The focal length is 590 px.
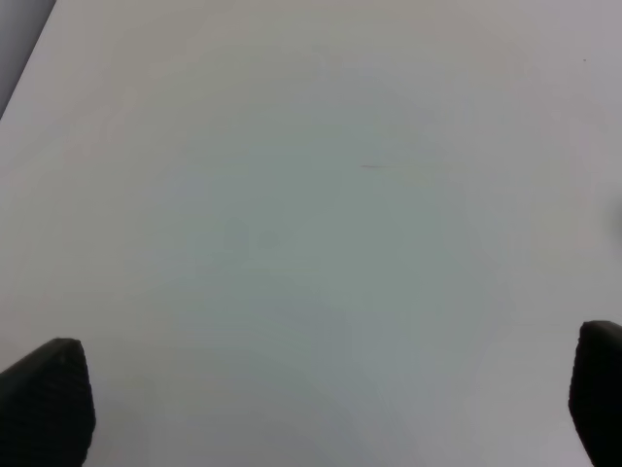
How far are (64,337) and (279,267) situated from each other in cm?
14.0

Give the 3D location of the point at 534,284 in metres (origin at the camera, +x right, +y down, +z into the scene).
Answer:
(0.148, 0.033, 0.400)

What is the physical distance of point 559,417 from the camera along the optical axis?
354 millimetres

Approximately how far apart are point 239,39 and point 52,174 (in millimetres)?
193

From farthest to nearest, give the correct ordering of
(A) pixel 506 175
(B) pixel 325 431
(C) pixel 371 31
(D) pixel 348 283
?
(C) pixel 371 31 → (A) pixel 506 175 → (D) pixel 348 283 → (B) pixel 325 431

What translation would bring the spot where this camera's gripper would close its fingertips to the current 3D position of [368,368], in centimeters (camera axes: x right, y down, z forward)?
(3.0, 5.4, 24.5)

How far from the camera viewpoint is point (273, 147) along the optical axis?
45.2cm

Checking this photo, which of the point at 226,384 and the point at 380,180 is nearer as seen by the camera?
the point at 226,384

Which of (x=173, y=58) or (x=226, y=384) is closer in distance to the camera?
(x=226, y=384)

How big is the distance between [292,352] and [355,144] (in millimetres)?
174

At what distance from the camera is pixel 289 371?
36.2 centimetres

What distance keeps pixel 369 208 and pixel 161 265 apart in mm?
150

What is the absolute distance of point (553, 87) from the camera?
1.632ft

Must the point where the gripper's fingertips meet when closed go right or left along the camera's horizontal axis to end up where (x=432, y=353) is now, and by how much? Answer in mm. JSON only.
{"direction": "right", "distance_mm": 71}

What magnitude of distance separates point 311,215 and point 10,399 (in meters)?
0.334

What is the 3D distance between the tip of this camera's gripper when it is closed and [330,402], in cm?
24.4

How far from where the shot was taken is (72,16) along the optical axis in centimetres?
51.4

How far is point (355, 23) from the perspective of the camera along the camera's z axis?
0.529 meters

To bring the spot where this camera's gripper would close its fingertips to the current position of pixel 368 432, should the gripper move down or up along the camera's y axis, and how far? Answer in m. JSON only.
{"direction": "down", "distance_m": 0.087}

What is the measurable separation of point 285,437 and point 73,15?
1.310 ft

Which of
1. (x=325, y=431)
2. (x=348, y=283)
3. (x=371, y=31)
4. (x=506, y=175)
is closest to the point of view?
(x=325, y=431)

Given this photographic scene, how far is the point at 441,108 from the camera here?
0.480 meters

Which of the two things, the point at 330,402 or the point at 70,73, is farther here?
the point at 70,73

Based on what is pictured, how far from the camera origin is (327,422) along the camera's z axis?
0.347 meters

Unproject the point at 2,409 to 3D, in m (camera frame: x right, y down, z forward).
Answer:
(-0.047, 0.026, 0.091)

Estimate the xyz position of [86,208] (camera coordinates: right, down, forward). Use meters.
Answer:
(-0.159, -0.018, 0.417)

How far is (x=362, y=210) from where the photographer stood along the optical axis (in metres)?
0.425
